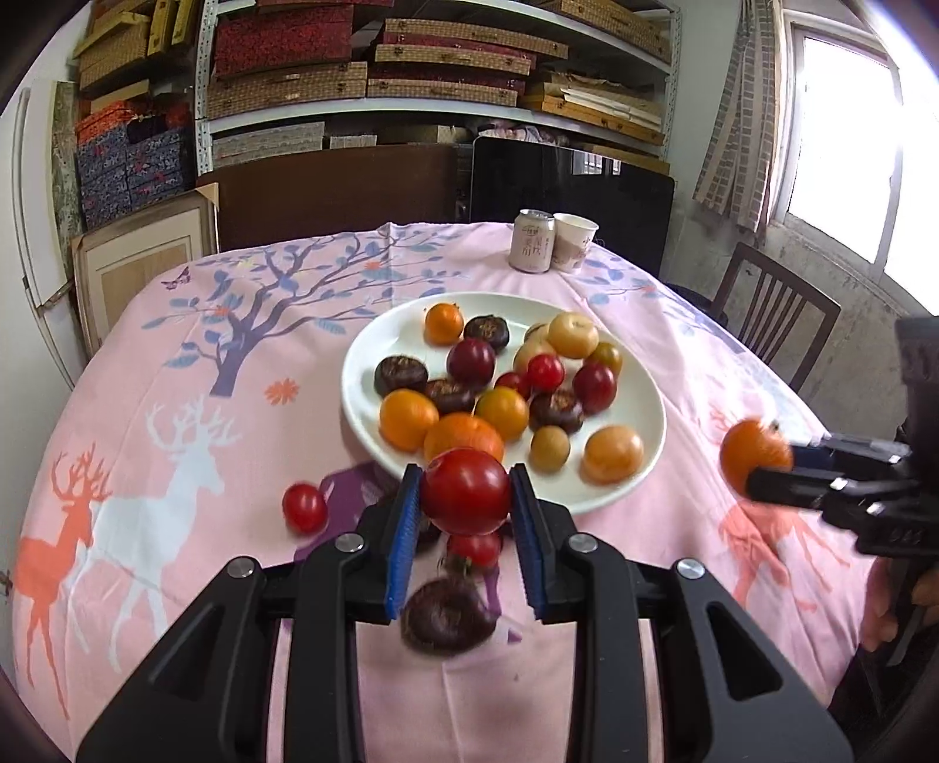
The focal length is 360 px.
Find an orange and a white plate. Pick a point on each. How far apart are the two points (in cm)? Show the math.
Orange: at (409, 414), depth: about 22.5 cm
White plate: at (637, 406), depth: about 28.3 cm
Difference in the image plane: about 18.2 cm
Depth difference = 28.3 - 22.5 = 5.8 cm
Total distance = sqrt(difference in the image plane^2 + depth difference^2) = sqrt(18.2^2 + 5.8^2) = 19.1 cm
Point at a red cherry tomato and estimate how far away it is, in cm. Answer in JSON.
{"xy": [304, 504], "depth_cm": 18.5}
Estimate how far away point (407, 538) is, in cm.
8.8
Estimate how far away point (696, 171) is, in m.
1.196
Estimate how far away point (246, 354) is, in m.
0.317
